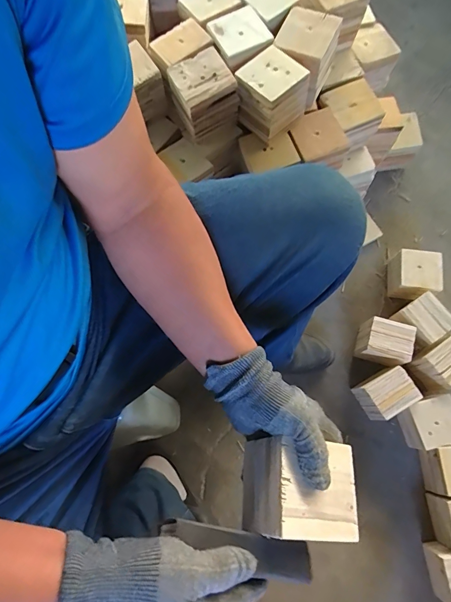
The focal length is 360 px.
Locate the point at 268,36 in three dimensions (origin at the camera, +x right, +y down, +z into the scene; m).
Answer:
(0.073, -0.449, 0.648)

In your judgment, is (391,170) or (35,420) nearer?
(35,420)

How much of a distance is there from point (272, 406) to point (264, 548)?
133 millimetres

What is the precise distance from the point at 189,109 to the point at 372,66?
47.6cm

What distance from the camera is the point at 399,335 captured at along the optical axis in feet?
2.57

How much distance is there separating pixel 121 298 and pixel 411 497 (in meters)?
0.76

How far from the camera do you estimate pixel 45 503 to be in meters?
0.37

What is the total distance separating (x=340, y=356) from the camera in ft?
2.75

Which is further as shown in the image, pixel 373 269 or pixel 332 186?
pixel 373 269

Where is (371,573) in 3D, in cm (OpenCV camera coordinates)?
(29.9, 55.8, 70.7)

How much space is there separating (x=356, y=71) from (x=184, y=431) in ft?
2.73

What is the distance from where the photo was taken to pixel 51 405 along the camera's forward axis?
1.058ft

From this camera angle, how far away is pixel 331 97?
0.76 m

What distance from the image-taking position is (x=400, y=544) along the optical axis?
2.372ft

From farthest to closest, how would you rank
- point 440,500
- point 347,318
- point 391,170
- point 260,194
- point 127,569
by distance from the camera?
point 391,170
point 347,318
point 440,500
point 260,194
point 127,569

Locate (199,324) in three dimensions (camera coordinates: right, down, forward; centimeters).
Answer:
(-2.7, 2.5, 36.6)

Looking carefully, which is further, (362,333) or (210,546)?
(362,333)

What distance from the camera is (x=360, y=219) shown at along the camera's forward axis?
1.313 ft

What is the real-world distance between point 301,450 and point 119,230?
279 mm

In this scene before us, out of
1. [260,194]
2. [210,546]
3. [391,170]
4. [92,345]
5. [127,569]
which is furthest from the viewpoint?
[391,170]

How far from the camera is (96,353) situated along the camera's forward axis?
1.195 feet

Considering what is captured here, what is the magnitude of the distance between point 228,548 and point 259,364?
0.17m

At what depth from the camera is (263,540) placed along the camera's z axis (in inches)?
13.08
